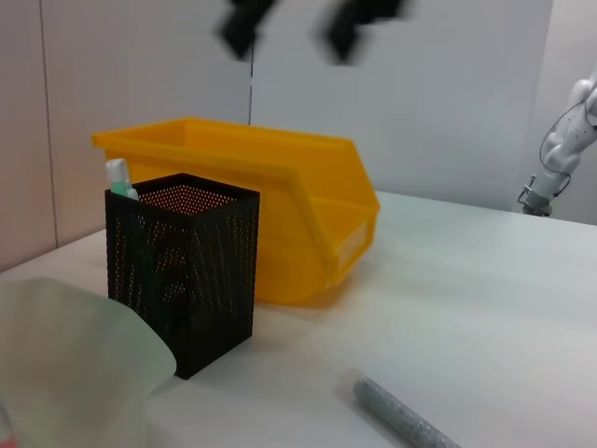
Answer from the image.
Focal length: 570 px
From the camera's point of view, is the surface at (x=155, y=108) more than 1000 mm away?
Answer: no
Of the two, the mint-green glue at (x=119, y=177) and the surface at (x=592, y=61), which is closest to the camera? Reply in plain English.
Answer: The closer one is the mint-green glue at (x=119, y=177).
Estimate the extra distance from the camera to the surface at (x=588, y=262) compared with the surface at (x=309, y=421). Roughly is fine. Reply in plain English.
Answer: Around 273 mm, I think.
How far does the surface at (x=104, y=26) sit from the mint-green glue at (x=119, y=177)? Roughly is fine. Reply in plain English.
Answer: About 277 mm, straight-line.
